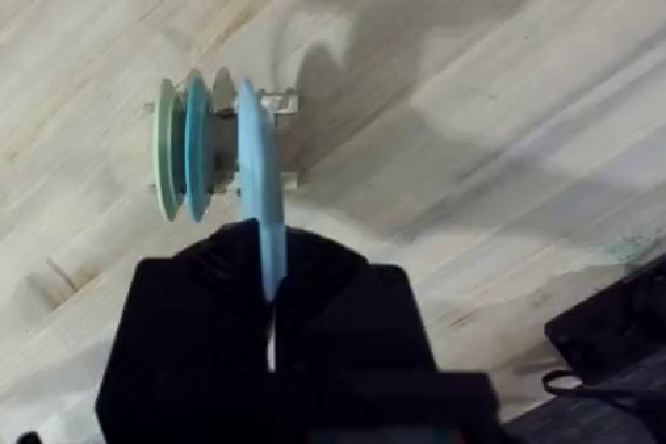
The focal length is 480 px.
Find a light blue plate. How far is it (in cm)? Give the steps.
Pixel: (197, 122)
Edge pixels: (198, 75), (198, 221)
Span in the image = 221 - 75 = 146 px
True span ≈ 10.9 cm
Depth = focal length * true span / span in the image = 480 * 10.9 / 146 = 35.8 cm
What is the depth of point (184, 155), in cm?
35.4
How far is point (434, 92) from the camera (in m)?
0.410
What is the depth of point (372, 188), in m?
0.436
